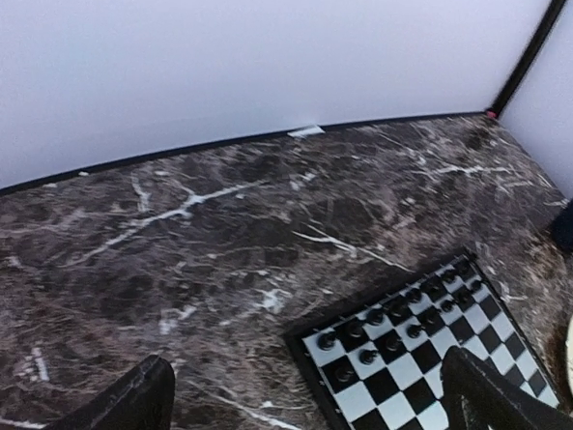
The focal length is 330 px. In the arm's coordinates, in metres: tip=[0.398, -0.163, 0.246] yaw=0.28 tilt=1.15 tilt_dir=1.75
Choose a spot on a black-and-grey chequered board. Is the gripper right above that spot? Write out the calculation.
Black-and-grey chequered board: at (391, 393)
Where the gripper would land: (258, 418)
Offset right in the image ~ 0.131 m
Offset up in the image ~ 0.022 m
Image right, in the arm's axes = (cos(yaw), sin(yaw)) = (cos(0.28), sin(0.28)) = (0.961, 0.276)
Image up, in the arm's axes = (-sin(yaw), cos(yaw)) = (-0.276, 0.961)
Move = offset right * image right + offset up * image up = 0.131 * (0.961, 0.276) + 0.022 * (-0.276, 0.961) = (0.120, 0.057) m
Goal = tip + move = (0.398, -0.163) + (0.120, 0.057) = (0.518, -0.106) m
Length of the move = sqrt(0.120**2 + 0.057**2) = 0.133 m
Lined up (within 0.02 m)? 0.133 >= 0.02, so no
